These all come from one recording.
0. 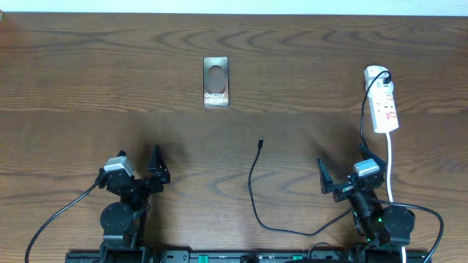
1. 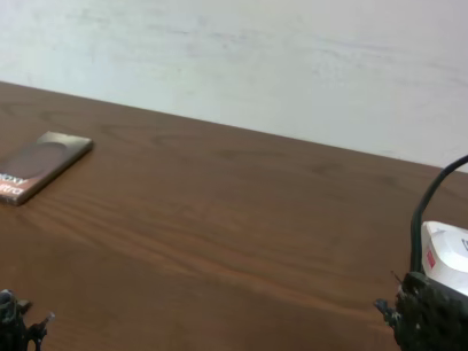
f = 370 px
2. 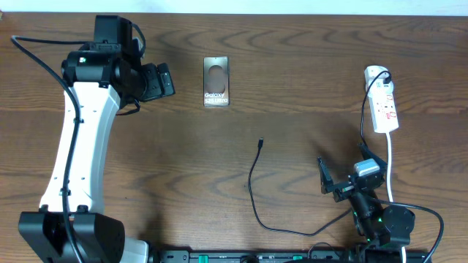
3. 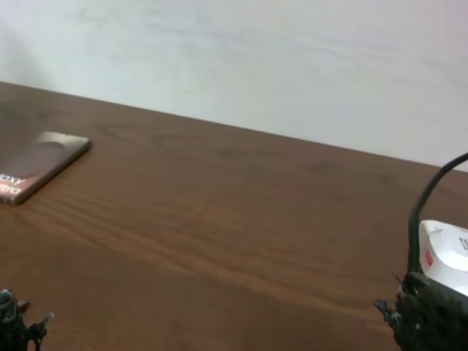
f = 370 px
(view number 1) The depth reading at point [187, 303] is 30 centimetres.
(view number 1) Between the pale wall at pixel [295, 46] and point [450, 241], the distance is 34 centimetres.
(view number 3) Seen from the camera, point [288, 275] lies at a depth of 35 centimetres.
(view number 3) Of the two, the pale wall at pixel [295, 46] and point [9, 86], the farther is point [9, 86].
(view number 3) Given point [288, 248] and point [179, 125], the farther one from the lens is point [179, 125].
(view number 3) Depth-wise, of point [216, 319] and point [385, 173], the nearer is point [216, 319].
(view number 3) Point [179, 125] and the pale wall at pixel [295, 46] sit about 21 centimetres from each other.
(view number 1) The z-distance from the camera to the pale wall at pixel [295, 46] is 55 centimetres.
